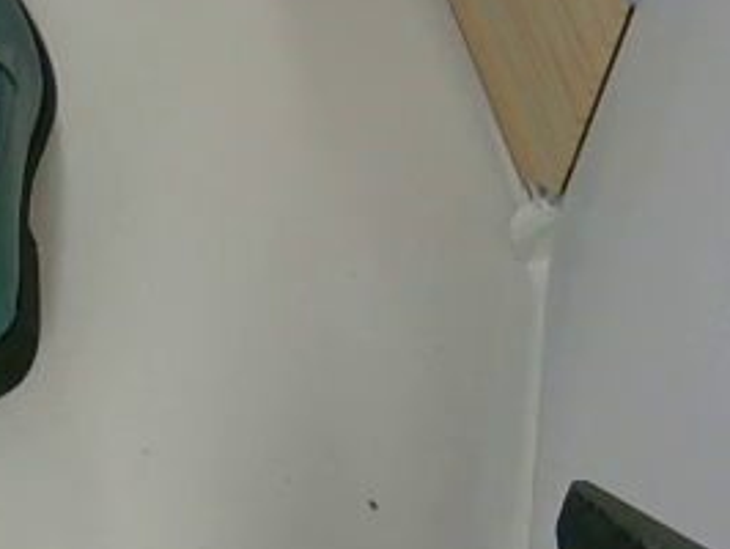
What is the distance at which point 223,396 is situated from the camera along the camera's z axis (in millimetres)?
485

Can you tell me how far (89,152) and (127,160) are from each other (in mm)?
21

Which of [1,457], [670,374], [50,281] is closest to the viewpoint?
[670,374]

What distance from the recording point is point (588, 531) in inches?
5.38

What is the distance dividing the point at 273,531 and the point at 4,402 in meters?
0.138

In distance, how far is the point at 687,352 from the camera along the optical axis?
0.841 feet

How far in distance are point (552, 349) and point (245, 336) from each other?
139 mm

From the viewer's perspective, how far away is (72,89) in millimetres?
566

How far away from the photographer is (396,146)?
0.559 metres

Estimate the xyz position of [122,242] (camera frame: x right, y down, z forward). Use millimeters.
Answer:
(-120, -15, 522)

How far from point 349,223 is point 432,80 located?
3.87 inches

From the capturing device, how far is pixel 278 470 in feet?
1.540

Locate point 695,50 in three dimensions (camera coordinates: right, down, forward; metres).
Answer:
(0.086, -0.058, 0.301)

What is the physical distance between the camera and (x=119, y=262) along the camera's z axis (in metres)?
0.517

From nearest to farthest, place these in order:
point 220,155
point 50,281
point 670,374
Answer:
point 670,374, point 50,281, point 220,155

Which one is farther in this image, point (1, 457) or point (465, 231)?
point (465, 231)

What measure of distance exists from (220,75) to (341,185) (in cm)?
9.4

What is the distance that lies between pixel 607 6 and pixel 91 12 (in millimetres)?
299

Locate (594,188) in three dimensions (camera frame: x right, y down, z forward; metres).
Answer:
(0.087, -0.032, 0.430)

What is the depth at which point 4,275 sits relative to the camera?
1.475 ft

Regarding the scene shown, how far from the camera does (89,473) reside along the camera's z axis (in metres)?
0.463

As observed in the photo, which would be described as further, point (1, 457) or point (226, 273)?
point (226, 273)
